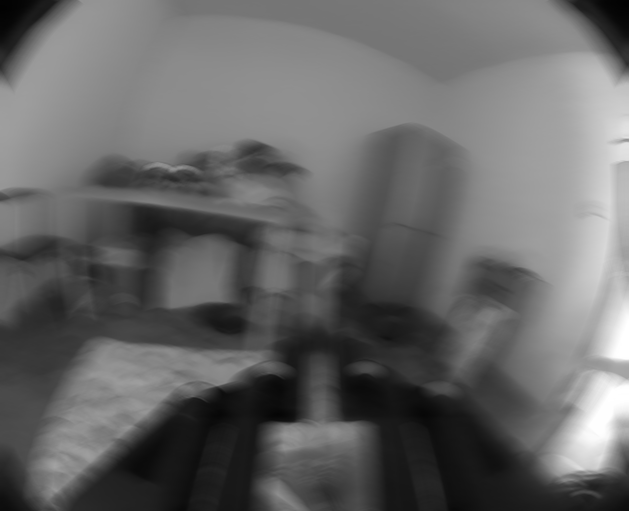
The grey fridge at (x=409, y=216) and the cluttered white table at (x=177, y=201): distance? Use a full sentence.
The grey fridge at (x=409, y=216) and the cluttered white table at (x=177, y=201) are 1.65 meters apart.

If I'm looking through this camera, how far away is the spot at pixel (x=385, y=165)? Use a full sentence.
The spot at pixel (x=385, y=165) lies at roughly 1.98 meters from the camera.

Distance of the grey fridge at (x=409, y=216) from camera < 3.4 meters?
yes

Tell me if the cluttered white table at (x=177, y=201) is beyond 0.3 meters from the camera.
yes

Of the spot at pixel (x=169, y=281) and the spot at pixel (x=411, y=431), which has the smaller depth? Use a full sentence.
Of the spot at pixel (x=169, y=281) and the spot at pixel (x=411, y=431), the camera is closer to the spot at pixel (x=411, y=431).

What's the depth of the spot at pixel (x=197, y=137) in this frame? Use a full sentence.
The image puts the spot at pixel (x=197, y=137) at a depth of 1.74 meters.

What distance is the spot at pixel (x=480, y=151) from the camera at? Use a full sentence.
Along the camera's viewing axis, the spot at pixel (x=480, y=151) is 1.59 meters out.

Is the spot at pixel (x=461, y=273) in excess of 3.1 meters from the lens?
no

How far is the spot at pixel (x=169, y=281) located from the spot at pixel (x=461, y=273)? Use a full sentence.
The real-world distance between the spot at pixel (x=169, y=281) and the spot at pixel (x=461, y=273) is approximately 2.15 meters.

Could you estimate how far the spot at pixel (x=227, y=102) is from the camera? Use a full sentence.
The distance from the camera to the spot at pixel (x=227, y=102) comes out to 1.70 meters.

